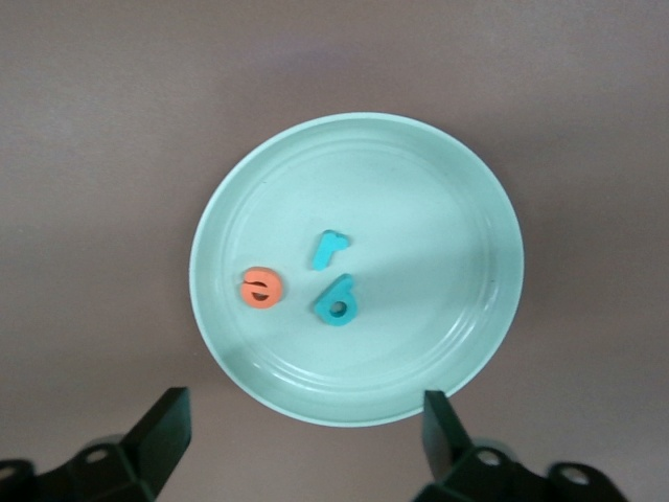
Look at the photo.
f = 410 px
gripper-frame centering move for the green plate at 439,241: Right: 8 cm / up: 6 cm.
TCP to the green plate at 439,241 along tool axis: 10 cm.
